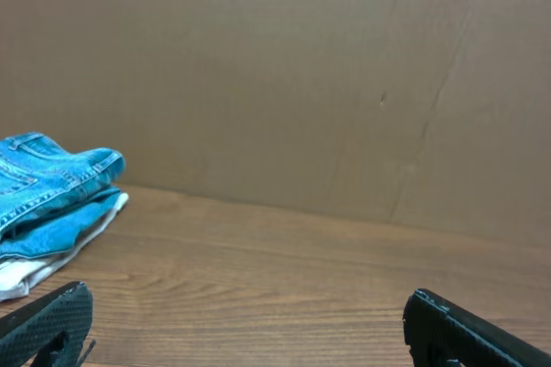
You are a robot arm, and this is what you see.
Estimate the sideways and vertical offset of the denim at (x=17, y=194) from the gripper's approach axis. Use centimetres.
26.2 cm left and 10.0 cm down
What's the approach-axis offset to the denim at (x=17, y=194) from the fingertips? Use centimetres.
Roughly 25.5 cm
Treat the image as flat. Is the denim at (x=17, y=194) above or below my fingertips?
Above
